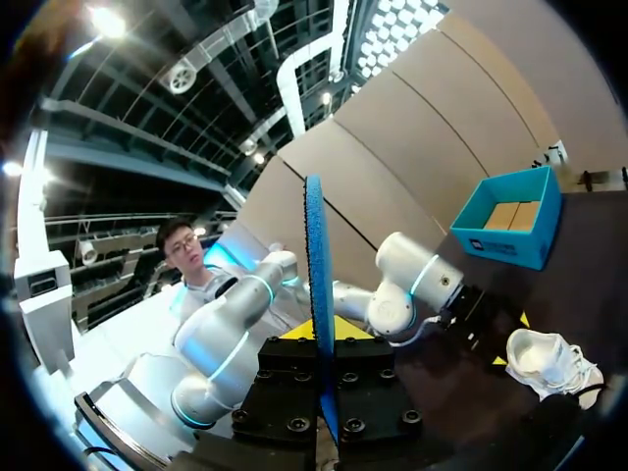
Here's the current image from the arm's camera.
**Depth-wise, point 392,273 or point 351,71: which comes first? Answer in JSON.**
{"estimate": "point 392,273"}

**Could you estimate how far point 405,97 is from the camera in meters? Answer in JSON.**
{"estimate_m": 1.5}

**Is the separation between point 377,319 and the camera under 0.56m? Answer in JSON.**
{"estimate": true}

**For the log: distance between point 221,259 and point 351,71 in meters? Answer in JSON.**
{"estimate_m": 6.1}

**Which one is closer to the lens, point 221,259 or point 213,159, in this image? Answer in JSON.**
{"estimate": "point 221,259"}

